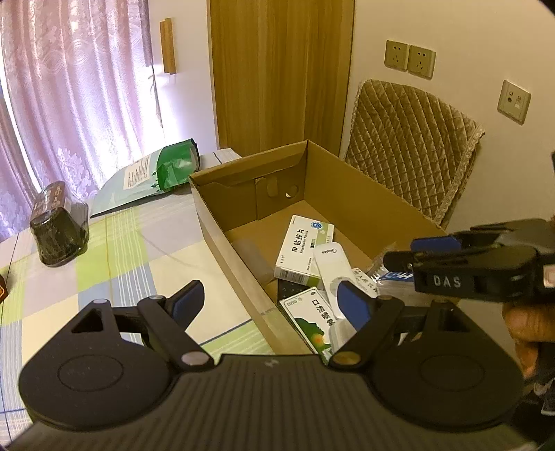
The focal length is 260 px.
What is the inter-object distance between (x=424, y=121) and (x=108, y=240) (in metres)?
0.799

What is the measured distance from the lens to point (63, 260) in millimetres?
364

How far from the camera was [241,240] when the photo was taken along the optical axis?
0.394 meters

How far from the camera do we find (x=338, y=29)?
631mm

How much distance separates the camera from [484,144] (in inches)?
19.35

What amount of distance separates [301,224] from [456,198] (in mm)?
540

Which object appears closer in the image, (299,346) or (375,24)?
(299,346)

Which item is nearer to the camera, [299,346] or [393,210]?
[299,346]

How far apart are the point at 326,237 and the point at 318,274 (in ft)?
0.255

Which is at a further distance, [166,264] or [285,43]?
[285,43]

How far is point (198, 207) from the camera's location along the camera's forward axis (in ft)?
1.115

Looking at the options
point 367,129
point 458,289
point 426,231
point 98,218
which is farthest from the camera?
point 367,129

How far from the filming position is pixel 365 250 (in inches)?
15.61

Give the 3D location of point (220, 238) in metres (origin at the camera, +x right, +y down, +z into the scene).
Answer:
(-0.056, 0.017, 0.277)

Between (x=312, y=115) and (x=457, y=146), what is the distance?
0.465 meters

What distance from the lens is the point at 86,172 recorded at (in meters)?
1.141

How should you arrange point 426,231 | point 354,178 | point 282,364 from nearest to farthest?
point 282,364
point 426,231
point 354,178

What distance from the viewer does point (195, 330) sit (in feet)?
1.005

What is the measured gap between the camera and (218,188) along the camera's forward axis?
1.228 feet

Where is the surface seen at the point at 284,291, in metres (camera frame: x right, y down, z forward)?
(0.017, 0.092, 0.333)

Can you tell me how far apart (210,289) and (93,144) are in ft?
4.074

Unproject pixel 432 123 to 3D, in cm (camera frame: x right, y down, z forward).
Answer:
(42.6, -26.1, 55.6)

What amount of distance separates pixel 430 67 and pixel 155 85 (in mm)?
1212
